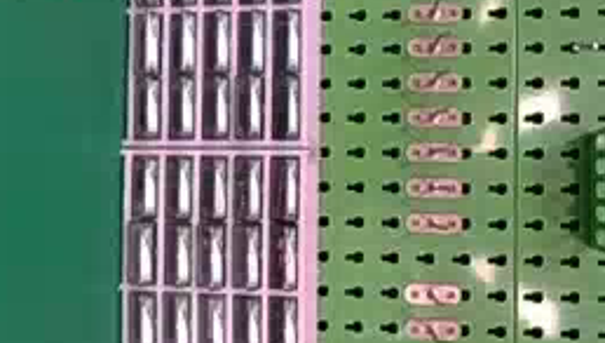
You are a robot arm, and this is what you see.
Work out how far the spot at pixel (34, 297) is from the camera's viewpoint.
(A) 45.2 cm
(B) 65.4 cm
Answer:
(A) 45.2 cm
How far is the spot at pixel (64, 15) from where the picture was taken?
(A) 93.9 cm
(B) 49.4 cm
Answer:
(B) 49.4 cm
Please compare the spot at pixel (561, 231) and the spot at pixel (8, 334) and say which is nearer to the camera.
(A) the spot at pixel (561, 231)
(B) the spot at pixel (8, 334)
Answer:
(B) the spot at pixel (8, 334)
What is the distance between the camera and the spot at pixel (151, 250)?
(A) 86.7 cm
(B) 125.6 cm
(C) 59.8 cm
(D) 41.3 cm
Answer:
(C) 59.8 cm
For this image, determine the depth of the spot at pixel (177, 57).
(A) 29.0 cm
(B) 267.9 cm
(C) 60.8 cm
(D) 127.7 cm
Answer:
(C) 60.8 cm
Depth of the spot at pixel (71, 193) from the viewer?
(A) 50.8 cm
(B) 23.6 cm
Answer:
(A) 50.8 cm
